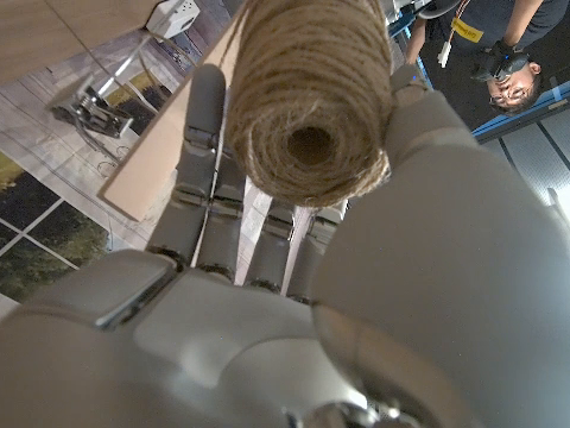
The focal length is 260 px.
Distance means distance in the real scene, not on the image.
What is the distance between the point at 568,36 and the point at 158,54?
6.614 ft

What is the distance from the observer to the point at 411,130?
3.10 inches

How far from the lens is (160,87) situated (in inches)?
25.98

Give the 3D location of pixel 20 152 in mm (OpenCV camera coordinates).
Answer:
(-419, -89, 423)

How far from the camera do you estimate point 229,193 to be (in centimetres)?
11.8

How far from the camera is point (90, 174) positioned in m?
0.485

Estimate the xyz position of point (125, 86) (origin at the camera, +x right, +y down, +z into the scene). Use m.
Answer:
(-0.353, -0.260, 0.594)

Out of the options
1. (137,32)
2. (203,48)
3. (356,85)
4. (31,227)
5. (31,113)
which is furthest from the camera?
(203,48)

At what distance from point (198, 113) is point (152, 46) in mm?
748

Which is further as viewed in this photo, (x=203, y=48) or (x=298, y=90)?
(x=203, y=48)

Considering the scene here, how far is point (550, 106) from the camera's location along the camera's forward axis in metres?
1.575

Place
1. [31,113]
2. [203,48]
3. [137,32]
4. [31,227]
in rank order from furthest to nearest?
[203,48] > [137,32] > [31,113] > [31,227]

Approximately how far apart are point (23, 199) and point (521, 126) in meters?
2.335

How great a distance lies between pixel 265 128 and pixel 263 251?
6.0 cm

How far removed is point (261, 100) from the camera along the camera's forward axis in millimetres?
84

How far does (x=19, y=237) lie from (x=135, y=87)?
14.70 inches

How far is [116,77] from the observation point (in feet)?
1.923

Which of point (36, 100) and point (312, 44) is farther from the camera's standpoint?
point (36, 100)

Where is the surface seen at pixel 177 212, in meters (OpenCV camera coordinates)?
(-0.042, 0.000, 0.102)

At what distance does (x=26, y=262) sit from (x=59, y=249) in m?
0.041

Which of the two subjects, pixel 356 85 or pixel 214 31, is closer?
pixel 356 85

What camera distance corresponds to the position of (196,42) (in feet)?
2.671

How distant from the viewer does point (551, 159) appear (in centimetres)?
147.5
